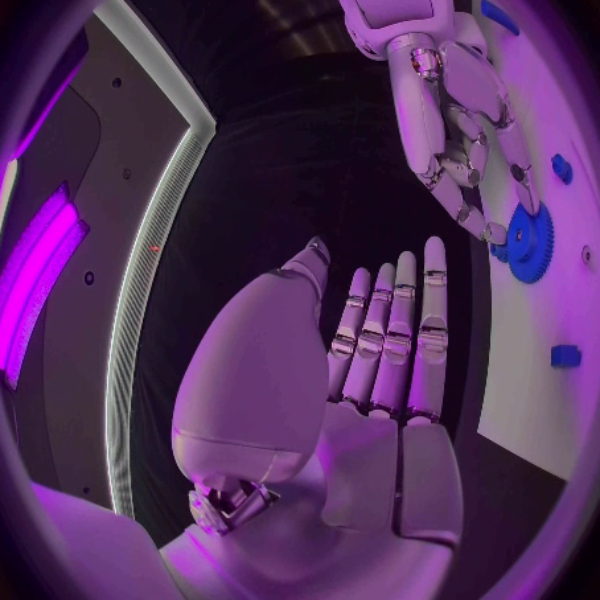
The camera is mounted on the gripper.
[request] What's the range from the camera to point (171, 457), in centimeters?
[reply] 61.6 centimeters
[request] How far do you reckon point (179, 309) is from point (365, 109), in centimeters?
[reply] 131.1 centimeters
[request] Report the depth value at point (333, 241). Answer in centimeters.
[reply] 60.5 centimeters
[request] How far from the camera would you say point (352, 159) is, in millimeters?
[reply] 672 millimeters
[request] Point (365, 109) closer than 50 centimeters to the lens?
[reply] nope
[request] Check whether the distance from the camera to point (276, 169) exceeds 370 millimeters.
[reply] yep
